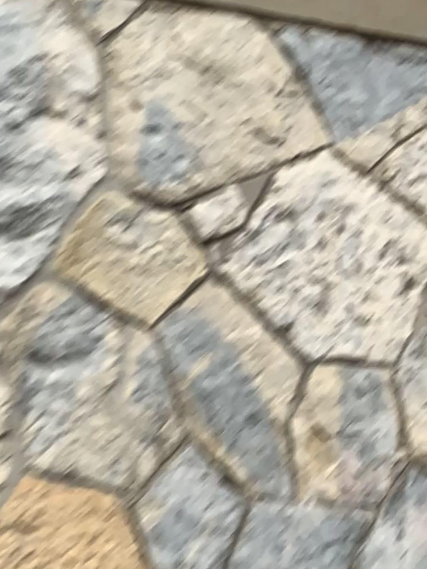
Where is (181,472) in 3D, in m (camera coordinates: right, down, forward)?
(-0.06, 0.35, 1.75)

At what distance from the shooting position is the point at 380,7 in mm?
2114

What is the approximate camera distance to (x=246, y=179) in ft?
6.17

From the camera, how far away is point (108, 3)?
5.77 feet

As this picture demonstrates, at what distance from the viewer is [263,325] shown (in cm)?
187

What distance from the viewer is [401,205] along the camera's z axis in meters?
2.09

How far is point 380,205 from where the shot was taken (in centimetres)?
205

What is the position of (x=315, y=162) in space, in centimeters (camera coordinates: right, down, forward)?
(22, -26, 198)

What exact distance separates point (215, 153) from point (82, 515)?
739 mm

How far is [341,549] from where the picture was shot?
6.28 feet

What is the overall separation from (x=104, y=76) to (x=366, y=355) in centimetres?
81

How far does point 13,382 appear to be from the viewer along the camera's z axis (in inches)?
62.9

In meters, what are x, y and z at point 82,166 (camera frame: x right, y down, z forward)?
(-0.24, -0.22, 1.70)

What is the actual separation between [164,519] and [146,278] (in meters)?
0.44

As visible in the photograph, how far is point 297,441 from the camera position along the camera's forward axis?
1.89 m
